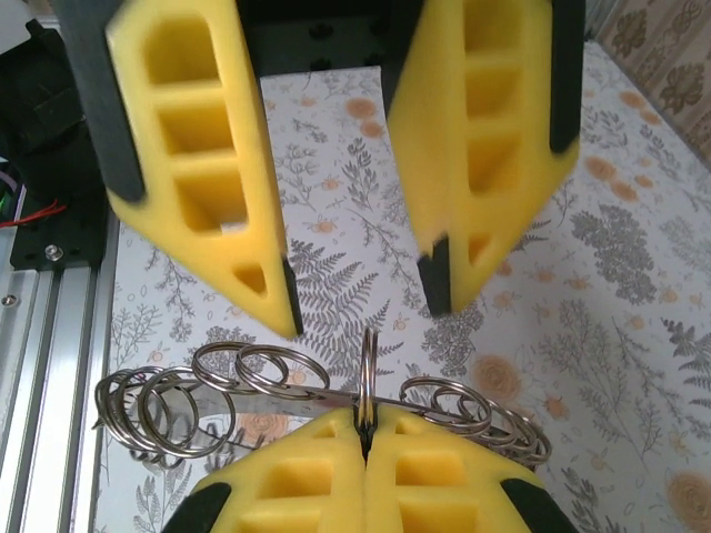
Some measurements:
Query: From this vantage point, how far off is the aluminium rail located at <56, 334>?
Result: 35 centimeters
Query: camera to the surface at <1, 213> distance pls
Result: 41 centimeters
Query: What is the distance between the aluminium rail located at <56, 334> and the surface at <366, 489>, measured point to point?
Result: 38 centimeters
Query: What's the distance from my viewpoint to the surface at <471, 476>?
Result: 6 centimeters
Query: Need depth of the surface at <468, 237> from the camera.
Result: 8 centimeters
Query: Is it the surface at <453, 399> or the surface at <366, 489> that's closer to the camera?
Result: the surface at <366, 489>
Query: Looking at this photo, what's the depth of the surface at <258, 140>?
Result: 7 centimeters
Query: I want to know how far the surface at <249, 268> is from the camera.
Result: 8 centimeters
